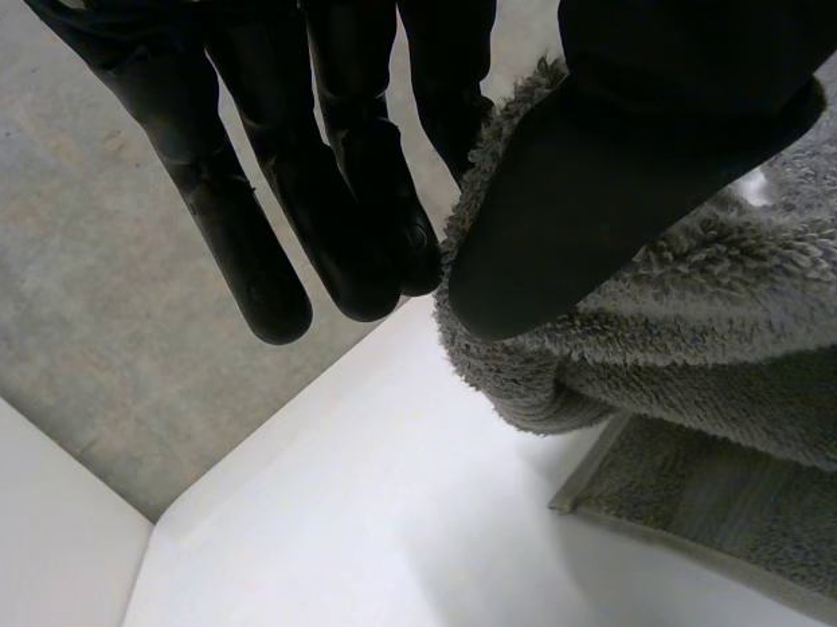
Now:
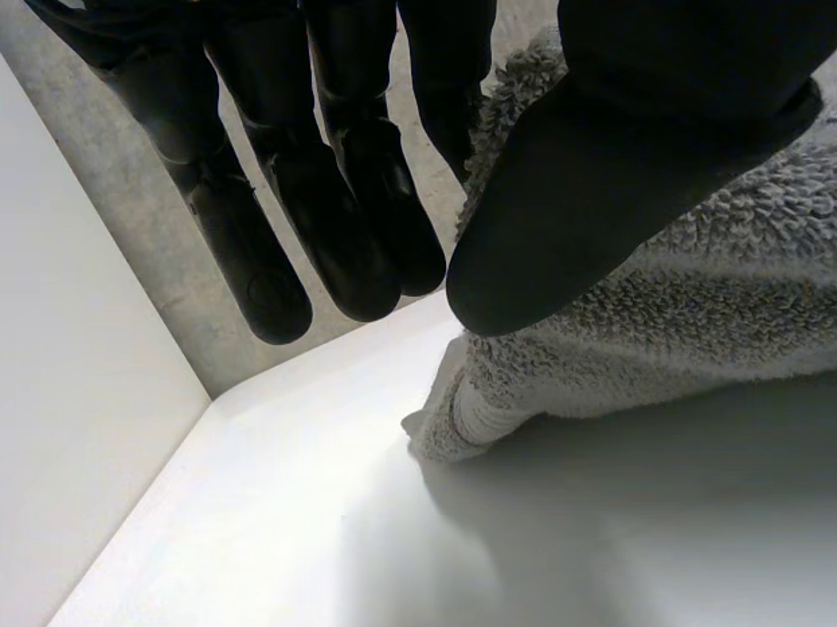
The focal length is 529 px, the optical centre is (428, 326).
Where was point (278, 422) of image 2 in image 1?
[225, 531]
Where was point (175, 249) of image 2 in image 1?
[77, 396]
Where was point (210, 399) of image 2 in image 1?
[151, 524]
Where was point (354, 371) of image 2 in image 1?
[280, 462]
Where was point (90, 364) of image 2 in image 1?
[28, 539]
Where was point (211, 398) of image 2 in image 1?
[152, 522]
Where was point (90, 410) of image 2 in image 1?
[42, 582]
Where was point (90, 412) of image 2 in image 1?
[42, 585]
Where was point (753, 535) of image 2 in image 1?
[559, 537]
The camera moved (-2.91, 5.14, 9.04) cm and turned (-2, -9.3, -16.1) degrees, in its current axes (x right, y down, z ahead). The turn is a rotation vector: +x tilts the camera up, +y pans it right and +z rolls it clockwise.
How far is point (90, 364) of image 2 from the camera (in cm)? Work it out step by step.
In image 1: (28, 539)
Lens distortion: small
Without the rotation = (28, 539) rotated by (2, 9.3, 16.1) degrees = (117, 403)
Parallax in y = 403 - 364 = 39 px
Pixels from centre = 403 - 326 = 77 px
Depth = (focal length · move down - pixels from centre · move ahead) / parallax = (529 · 5.14 - 77 · 9.04) / 39 = (2719.06 - 696.08) / 39 = 2022.98 / 39 = 51.9 cm
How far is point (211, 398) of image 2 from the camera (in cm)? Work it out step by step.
In image 1: (152, 522)
Lens distortion: small
Without the rotation = (152, 522) rotated by (2, 9.3, 16.1) degrees = (218, 423)
Parallax in y = 423 - 398 = 25 px
Pixels from centre = 423 - 326 = 97 px
Depth = (focal length · move down - pixels from centre · move ahead) / parallax = (529 · 5.14 - 97 · 9.04) / 25 = (2719.06 - 876.88) / 25 = 1842.18 / 25 = 73.7 cm
